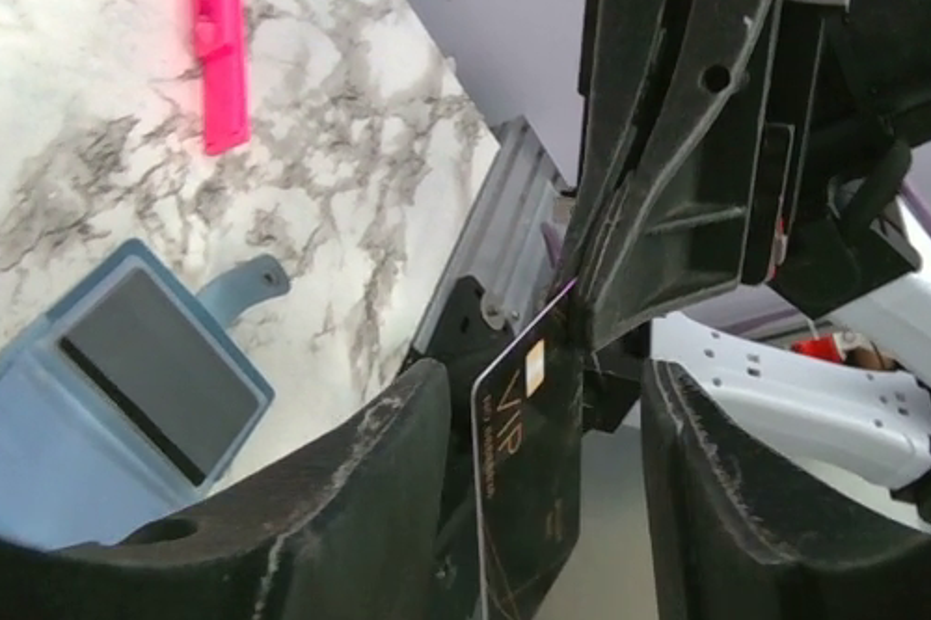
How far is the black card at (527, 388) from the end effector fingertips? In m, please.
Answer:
0.025
